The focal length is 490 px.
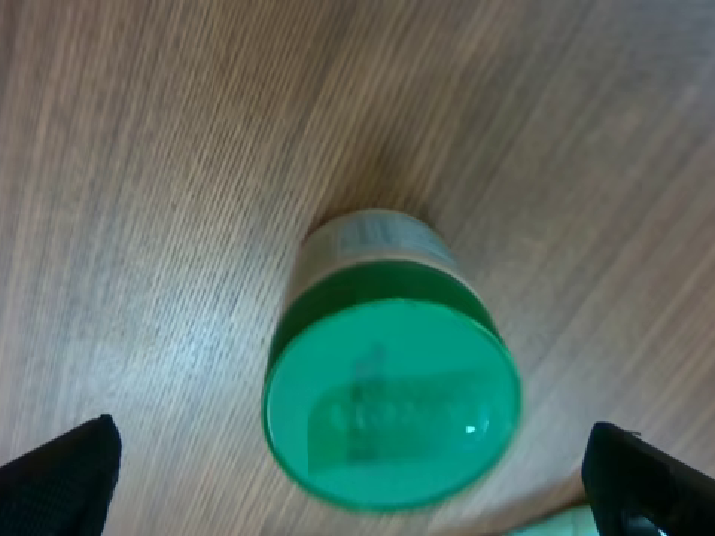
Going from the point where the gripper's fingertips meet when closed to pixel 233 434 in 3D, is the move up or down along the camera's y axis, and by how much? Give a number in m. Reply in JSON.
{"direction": "down", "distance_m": 0.043}

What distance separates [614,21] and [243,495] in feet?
0.844

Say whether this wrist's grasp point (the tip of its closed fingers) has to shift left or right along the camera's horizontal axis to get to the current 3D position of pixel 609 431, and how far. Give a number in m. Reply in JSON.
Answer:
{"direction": "right", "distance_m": 0.047}

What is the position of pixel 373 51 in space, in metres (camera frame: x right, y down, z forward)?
(0.005, -0.076, 0.169)

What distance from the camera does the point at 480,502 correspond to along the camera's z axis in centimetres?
24.4

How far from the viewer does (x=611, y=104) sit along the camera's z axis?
17.7 cm

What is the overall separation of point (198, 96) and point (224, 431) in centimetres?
14.8

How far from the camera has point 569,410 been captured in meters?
0.226

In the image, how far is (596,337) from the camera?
0.696 ft

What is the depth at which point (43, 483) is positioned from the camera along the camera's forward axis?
0.072m

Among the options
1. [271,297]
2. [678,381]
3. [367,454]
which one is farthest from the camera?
[678,381]

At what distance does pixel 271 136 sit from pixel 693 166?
0.162m

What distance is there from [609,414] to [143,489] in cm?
22.8

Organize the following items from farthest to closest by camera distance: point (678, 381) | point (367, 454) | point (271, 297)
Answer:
point (678, 381)
point (271, 297)
point (367, 454)

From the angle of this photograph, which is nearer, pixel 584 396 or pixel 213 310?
pixel 213 310

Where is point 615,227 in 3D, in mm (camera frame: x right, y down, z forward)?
(104, -16, 194)

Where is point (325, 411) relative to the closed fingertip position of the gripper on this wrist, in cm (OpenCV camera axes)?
(-0.7, 0.2, 2.7)

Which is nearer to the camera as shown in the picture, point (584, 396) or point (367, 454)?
point (367, 454)

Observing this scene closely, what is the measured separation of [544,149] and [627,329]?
0.298 feet

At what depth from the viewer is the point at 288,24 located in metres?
0.165

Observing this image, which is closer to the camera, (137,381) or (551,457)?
(137,381)

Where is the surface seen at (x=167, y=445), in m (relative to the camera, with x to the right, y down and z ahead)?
(-0.090, 0.084, 0.227)

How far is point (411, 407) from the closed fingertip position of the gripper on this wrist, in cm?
3.1

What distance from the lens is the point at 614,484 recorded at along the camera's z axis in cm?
8.4

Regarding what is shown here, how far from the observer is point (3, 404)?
21.7 centimetres

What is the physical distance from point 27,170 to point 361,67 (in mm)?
131

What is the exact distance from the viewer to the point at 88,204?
0.608ft
